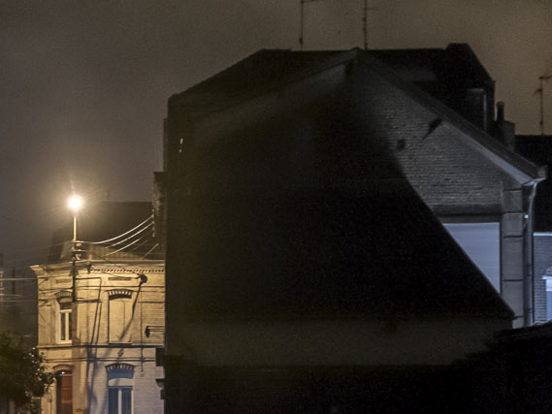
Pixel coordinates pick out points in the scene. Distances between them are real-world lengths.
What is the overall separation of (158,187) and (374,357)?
17.5 m

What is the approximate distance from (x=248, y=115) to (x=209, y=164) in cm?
112

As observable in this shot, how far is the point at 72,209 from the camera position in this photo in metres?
42.9

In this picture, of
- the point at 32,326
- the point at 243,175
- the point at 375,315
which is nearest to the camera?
the point at 375,315

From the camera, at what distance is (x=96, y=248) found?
50.5 m

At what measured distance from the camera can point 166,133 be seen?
2815 centimetres

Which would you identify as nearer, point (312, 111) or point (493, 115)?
point (312, 111)

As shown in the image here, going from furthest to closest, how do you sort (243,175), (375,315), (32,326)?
(32,326) → (243,175) → (375,315)

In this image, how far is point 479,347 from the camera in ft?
58.8

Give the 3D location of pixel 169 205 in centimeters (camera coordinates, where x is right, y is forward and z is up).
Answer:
(-178, 2215, 4)

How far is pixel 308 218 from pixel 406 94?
4.81 m

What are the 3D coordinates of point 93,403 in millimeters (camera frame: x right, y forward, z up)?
(-6558, 47462, -7143)

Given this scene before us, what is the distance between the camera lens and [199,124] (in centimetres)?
2360

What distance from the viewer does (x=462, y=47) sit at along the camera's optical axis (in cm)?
3448

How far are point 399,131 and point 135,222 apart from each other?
3242 centimetres

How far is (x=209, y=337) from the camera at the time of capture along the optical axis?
18781mm

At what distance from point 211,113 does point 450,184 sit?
17.0ft

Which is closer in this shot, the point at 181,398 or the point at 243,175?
the point at 181,398

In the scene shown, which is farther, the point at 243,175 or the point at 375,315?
the point at 243,175

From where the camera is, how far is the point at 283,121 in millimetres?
23857

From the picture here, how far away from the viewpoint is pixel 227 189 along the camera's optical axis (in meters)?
23.2

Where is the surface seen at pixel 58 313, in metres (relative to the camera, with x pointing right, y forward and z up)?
(-8.25, 49.97, -4.08)

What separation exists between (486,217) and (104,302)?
24616 mm
